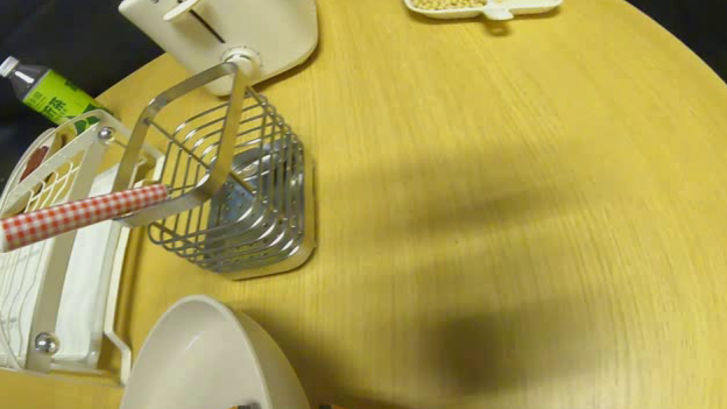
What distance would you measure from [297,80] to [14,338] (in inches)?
19.00

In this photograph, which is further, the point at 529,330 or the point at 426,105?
the point at 426,105

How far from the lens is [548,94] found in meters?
0.233

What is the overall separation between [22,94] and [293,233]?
440 mm

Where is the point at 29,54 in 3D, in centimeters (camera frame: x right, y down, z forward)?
(-61.4, -39.1, 47.7)

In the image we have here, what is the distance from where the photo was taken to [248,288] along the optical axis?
0.758 ft

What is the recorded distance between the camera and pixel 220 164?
0.156 m

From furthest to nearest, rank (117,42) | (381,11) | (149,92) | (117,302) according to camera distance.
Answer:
(117,42) > (149,92) > (381,11) > (117,302)

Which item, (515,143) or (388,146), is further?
(388,146)

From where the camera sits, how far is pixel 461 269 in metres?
0.190

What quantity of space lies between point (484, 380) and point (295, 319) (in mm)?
112

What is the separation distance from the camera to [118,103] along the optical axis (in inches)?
19.84

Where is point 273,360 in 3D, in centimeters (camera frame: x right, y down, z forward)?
(-3.0, 6.3, 12.0)

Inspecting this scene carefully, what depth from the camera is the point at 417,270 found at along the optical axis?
19.8cm

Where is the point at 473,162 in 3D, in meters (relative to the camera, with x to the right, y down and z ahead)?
(0.067, -0.030, 0.224)

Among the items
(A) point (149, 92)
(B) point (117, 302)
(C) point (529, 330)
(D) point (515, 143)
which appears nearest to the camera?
(C) point (529, 330)

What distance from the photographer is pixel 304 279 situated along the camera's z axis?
8.64 inches

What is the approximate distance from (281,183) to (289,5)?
21.1 centimetres

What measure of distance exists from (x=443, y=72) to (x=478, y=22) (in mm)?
92

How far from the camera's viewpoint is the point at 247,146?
0.880 feet

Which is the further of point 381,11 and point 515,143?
point 381,11

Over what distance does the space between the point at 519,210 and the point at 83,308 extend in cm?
36.7

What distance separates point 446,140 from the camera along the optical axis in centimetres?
24.0
